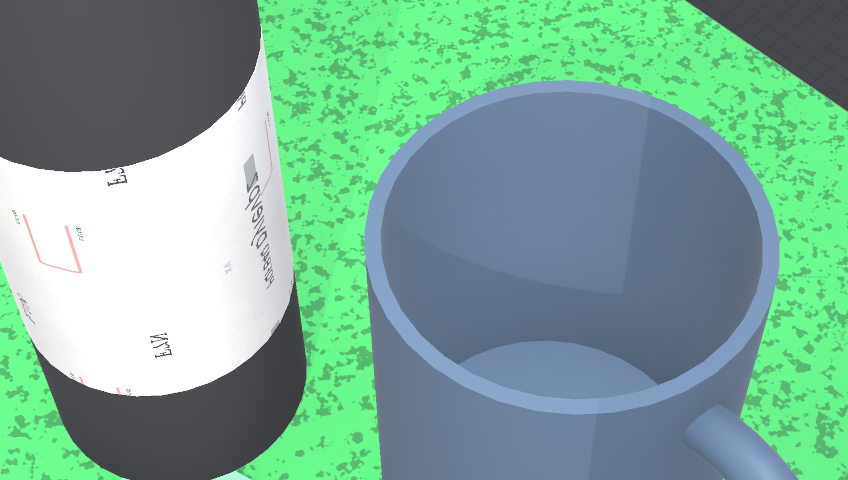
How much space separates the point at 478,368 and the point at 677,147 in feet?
0.298

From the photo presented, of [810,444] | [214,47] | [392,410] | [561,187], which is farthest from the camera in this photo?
[810,444]

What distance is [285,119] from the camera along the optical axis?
445 mm

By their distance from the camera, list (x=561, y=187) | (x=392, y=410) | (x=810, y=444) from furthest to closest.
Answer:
(x=810, y=444)
(x=561, y=187)
(x=392, y=410)

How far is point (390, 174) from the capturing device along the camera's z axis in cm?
31.1

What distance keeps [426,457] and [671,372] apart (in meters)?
0.085

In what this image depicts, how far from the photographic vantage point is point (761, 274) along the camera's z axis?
29.6 cm

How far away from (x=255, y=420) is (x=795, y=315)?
0.444 ft

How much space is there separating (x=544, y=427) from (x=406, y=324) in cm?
3.0

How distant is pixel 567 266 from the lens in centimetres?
37.0

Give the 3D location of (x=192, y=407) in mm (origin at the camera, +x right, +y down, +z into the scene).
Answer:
(-49, 36, 352)

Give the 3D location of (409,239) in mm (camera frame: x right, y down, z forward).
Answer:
(-3, 0, 332)

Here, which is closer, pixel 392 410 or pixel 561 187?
pixel 392 410

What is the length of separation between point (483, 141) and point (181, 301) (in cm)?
6.8

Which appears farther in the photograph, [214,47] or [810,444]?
[810,444]

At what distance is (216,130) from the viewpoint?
0.961ft

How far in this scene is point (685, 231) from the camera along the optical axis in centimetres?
33.9

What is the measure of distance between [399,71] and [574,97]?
13.7 centimetres

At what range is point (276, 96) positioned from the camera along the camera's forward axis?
45.0 cm

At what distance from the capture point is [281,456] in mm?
384

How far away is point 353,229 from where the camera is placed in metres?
0.423

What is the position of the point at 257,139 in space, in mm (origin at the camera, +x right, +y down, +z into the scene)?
(-31, -19, 310)

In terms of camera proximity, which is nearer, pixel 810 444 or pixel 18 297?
pixel 18 297
